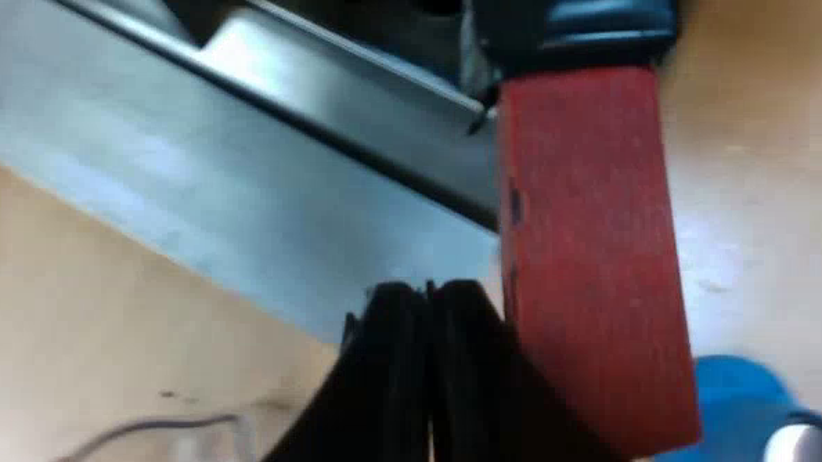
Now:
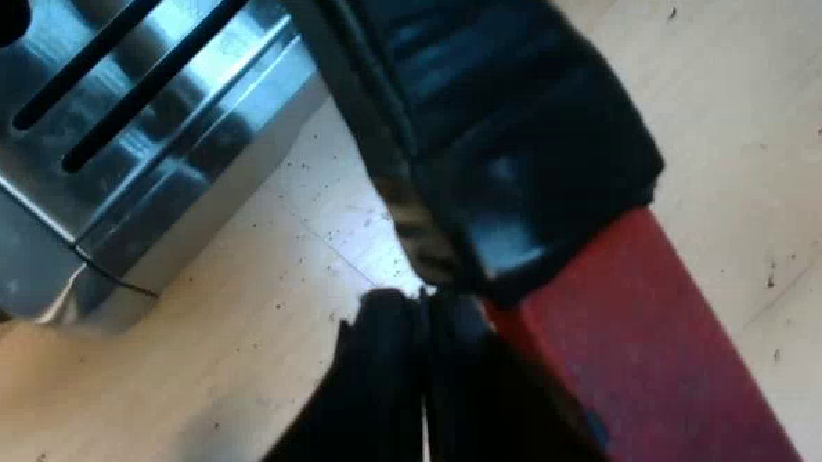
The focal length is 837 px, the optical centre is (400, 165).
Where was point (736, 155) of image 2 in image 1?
out of view
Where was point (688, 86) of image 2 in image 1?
out of view
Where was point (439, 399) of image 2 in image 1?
on the gripper
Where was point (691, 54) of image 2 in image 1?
out of view
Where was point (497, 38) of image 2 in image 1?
moved
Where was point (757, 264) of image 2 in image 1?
out of view
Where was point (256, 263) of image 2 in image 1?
[688, 141]
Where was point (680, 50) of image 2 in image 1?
out of view
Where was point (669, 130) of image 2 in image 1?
out of view
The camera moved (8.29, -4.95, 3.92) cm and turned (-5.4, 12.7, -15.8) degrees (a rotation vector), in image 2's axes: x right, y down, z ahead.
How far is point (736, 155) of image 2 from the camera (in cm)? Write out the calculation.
In image 1: out of view, so can't triangulate
Depth by eye: about 31.4 cm
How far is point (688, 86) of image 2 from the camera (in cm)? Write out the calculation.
In image 1: out of view, so can't triangulate
Depth by eye: about 31.2 cm
